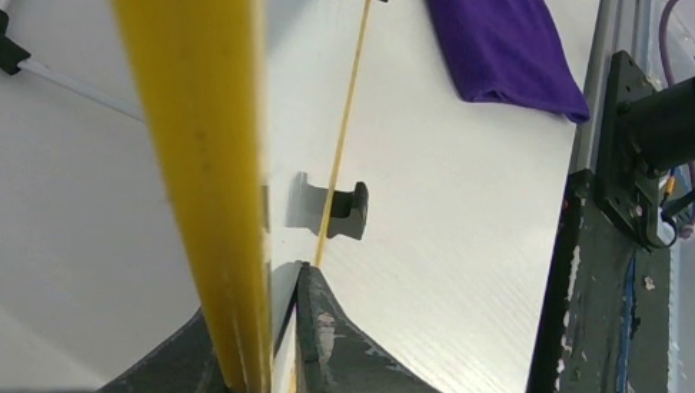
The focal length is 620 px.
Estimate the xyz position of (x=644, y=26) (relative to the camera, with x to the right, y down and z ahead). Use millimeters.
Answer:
(299, -173, 665)

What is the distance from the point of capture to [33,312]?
0.191 meters

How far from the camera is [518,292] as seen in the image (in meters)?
0.373

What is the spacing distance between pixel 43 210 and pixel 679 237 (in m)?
0.517

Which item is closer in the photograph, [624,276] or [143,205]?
[143,205]

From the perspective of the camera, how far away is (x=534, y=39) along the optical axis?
1.516 feet

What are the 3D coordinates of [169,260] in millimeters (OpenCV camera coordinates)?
(-69, 25, 230)

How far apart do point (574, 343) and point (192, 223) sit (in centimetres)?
37.9

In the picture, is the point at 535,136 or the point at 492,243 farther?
the point at 535,136

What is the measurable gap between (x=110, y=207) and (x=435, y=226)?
0.599 feet

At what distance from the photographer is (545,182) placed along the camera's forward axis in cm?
43.9

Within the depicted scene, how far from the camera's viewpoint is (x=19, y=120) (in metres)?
0.208

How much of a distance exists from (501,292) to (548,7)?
0.258 metres

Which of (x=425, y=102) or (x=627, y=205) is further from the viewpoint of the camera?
(x=627, y=205)

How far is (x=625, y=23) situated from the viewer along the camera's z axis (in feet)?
2.084

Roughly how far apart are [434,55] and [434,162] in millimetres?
79

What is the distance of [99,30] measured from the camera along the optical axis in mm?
242

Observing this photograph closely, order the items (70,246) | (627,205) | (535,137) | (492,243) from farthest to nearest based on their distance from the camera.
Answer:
1. (627,205)
2. (535,137)
3. (492,243)
4. (70,246)

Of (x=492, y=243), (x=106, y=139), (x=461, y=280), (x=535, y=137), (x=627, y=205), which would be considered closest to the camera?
(x=106, y=139)

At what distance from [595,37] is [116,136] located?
19.51 inches

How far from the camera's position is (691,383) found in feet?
1.586

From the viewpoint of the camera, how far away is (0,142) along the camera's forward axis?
201 millimetres

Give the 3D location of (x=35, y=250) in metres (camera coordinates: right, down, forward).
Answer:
(-0.106, 0.018, 0.198)
